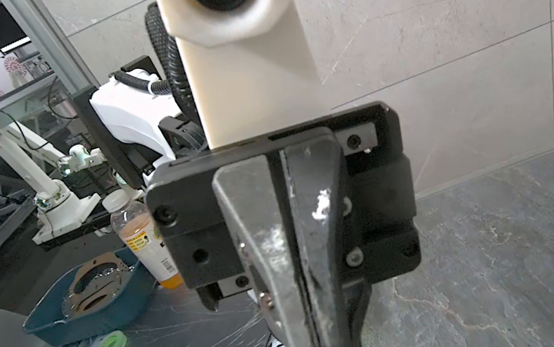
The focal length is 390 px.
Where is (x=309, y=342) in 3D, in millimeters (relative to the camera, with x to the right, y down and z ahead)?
(8, 38, 92)

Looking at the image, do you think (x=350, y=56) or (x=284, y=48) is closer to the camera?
(x=284, y=48)

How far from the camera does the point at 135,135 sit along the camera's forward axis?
0.411 meters

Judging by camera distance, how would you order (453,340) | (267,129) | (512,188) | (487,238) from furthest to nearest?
(512,188), (487,238), (453,340), (267,129)

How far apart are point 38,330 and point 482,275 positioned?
77.9cm

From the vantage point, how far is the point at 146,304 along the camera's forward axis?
0.799 metres

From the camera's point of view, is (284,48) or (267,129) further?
(267,129)

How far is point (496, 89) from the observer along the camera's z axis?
2.153 ft

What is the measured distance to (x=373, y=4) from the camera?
0.620m

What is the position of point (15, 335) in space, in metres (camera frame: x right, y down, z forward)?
(-0.594, 0.360, 1.027)

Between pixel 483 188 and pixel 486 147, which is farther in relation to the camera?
pixel 486 147

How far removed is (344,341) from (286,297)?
0.062 feet

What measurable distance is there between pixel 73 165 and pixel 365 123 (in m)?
1.249

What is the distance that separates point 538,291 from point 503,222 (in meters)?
0.132

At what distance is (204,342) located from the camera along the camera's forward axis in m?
0.647

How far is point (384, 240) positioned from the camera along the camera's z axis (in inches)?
6.28

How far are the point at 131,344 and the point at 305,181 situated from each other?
2.343 ft

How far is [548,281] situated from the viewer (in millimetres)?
433

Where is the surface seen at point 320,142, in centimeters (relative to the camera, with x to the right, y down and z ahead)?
(1.6, -1.0, 13.7)

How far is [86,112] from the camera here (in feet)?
1.486

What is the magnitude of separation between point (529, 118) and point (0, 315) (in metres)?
1.251

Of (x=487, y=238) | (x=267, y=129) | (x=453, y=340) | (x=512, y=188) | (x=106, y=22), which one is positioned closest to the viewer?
(x=267, y=129)

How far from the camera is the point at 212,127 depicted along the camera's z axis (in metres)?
0.161
